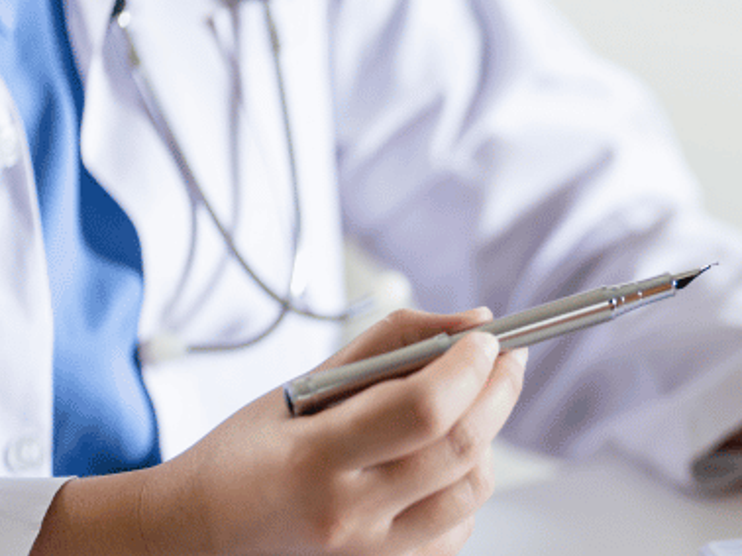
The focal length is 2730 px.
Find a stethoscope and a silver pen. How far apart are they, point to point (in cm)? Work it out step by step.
Stethoscope: pixel (161, 116), depth ≈ 102.9 cm
Silver pen: pixel (505, 331), depth ≈ 79.0 cm
Difference in the image plane ≈ 17.5 cm
Depth difference = 102.9 − 79.0 = 23.9 cm
Total distance = √(difference in the image plane² + depth difference²) = √(17.5² + 23.9²) = 29.6 cm
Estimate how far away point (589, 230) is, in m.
1.143
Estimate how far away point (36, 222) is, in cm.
97.0
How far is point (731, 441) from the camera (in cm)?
101.2
